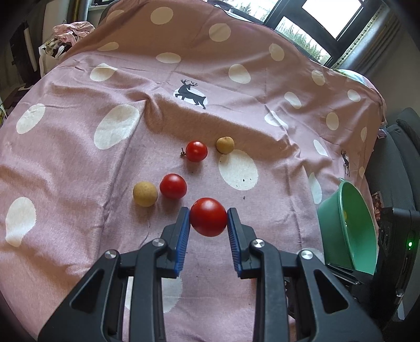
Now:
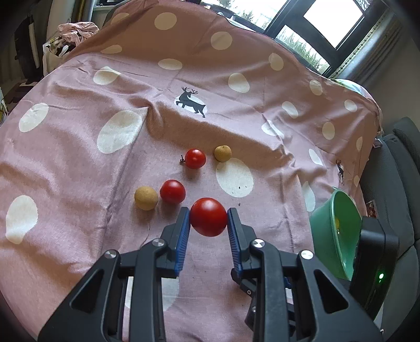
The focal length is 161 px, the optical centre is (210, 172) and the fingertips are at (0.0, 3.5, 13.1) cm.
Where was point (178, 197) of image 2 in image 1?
[179, 192]
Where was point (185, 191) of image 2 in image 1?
[186, 185]
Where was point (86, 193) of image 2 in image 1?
[82, 191]
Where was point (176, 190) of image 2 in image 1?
[176, 185]
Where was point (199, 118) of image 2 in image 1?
[199, 109]
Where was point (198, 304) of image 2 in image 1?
[202, 305]
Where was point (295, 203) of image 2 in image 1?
[302, 195]
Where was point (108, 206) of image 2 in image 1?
[105, 203]
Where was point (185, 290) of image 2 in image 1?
[189, 290]
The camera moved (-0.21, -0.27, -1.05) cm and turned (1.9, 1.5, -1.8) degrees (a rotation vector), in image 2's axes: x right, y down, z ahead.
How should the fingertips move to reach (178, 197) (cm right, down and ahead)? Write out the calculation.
Same point in image 1: (179, 192)
Lens distortion: small
With the camera's turn undone = (179, 192) rotated by (-1.9, -1.5, 1.8) degrees = (174, 197)
Shift in x = 174 - 178 = -4 px, too small to triangulate
Estimated depth ≈ 17.5 cm
Right of the camera = (x - centre x) · depth / focal length = (178 - 210) · 17.5 / 161 = -3.5 cm
Down from the camera = (y - centre y) · depth / focal length = (197 - 172) · 17.5 / 161 = 2.7 cm
From the fingertips = (right, down, depth) - fingertips = (-3.5, 2.7, 17.5) - (0.0, 3.5, 13.1) = (-3.5, -0.8, 4.4) cm
Between the fingers? no
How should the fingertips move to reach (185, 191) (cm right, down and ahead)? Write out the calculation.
Same point in image 1: (186, 185)
Lens distortion: small
With the camera's turn undone = (186, 185) rotated by (-1.9, -1.5, 1.8) degrees = (181, 190)
Shift in x = 181 - 185 = -4 px, too small to triangulate
Estimated depth ≈ 18.3 cm
Right of the camera = (x - centre x) · depth / focal length = (185 - 210) · 18.3 / 161 = -2.8 cm
Down from the camera = (y - centre y) · depth / focal length = (191 - 172) · 18.3 / 161 = 2.2 cm
From the fingertips = (right, down, depth) - fingertips = (-2.8, 2.2, 18.3) - (0.0, 3.5, 13.1) = (-2.8, -1.3, 5.2) cm
Between the fingers? no
